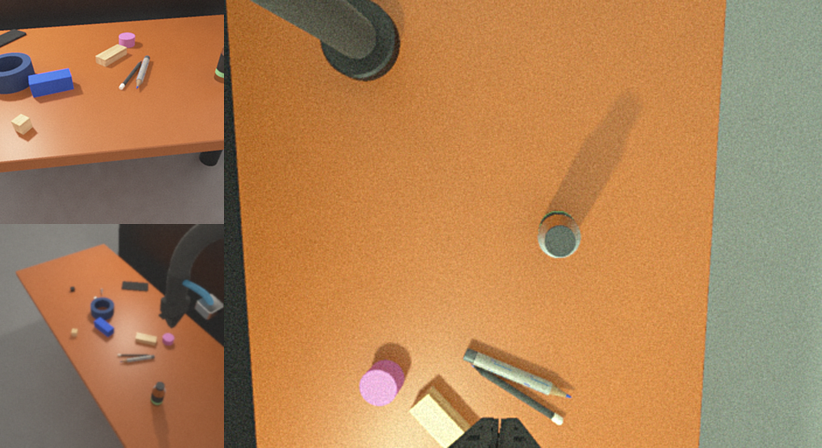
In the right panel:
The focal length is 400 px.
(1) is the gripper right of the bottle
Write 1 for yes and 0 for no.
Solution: 0
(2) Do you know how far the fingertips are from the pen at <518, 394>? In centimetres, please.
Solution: 38.0
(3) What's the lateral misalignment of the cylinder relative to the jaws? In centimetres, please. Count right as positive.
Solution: -17.3
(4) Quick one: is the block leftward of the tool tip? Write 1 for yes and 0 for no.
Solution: 1
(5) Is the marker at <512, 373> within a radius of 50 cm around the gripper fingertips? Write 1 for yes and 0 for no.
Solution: 1
